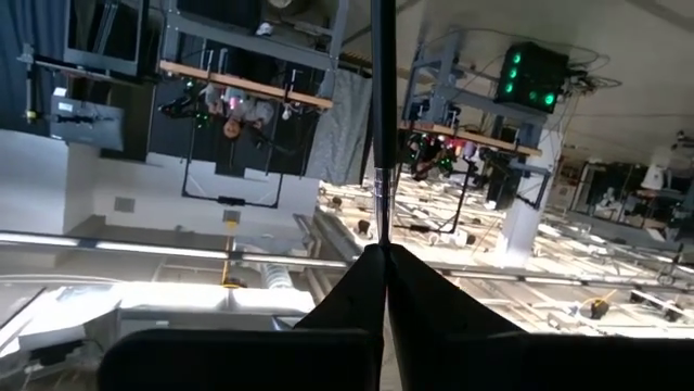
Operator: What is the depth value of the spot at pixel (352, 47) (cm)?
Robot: 397.5 cm
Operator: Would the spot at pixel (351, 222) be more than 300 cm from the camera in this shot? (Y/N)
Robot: Y
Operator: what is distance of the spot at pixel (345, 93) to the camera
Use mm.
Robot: 4953 mm
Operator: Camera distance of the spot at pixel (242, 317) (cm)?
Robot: 289.6 cm
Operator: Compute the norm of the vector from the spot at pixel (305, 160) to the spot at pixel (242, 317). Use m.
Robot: 2.682 m
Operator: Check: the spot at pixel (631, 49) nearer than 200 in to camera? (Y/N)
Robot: Y
